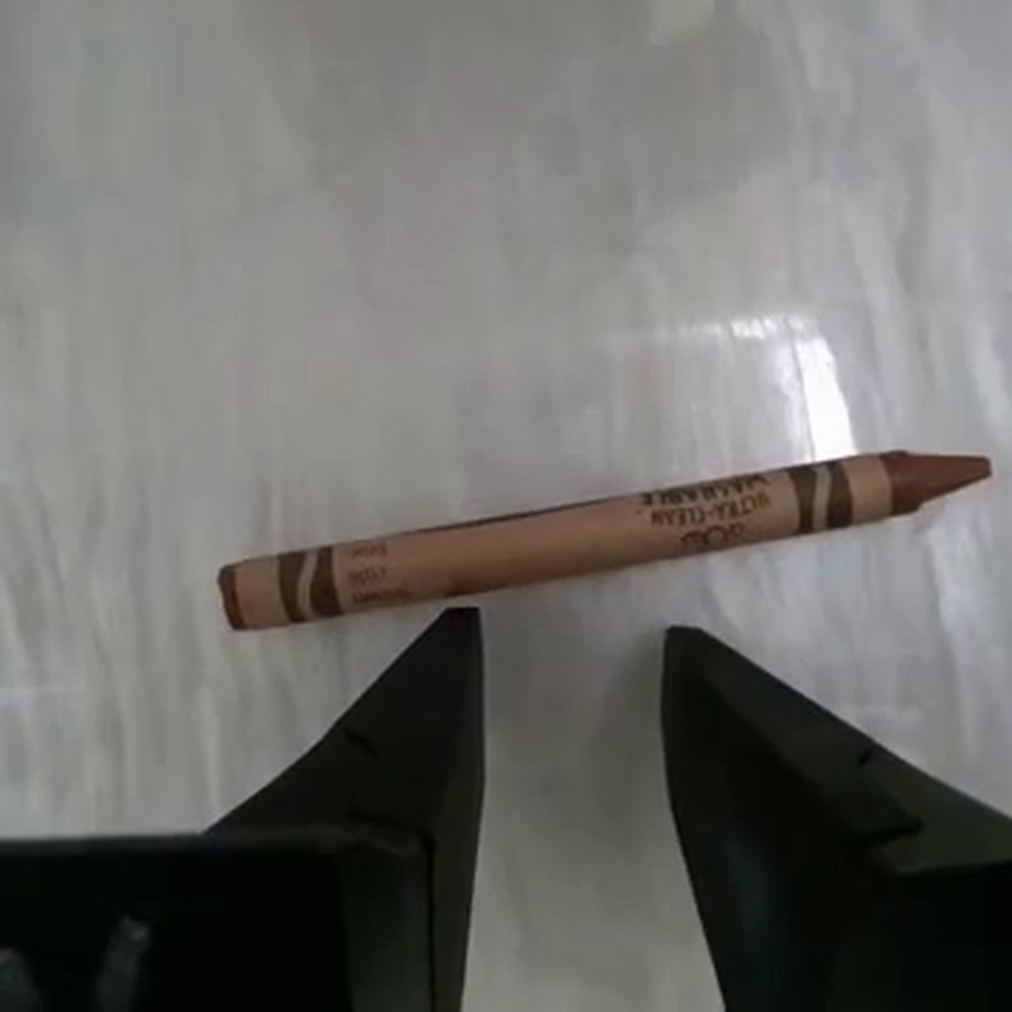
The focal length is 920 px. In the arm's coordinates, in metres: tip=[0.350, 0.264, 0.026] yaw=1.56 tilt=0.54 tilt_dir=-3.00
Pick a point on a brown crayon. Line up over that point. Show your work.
Brown crayon: at (602, 535)
Going straight down, the gripper lands at: (591, 668)
Error right in the image ≈ 0.002 m
Error up in the image ≈ 0.015 m
Image right, in the arm's axes = (cos(yaw), sin(yaw)) = (cos(1.56), sin(1.56)) = (0.011, 1.000)
Image up, in the arm's axes = (-sin(yaw), cos(yaw)) = (-1.000, 0.011)
Move = error right · image right + error up · image up = 0.002 · (0.011, 1.000) + 0.015 · (-1.000, 0.011) = (-0.015, 0.002) m
Target = tip + move = (0.350, 0.264) + (-0.015, 0.002) = (0.335, 0.266) m
Length of the move = √((-0.015)² + 0.002²) = 0.015 m
Lined up before moving (within 0.02 m)? 0.015 < 0.02, so yes
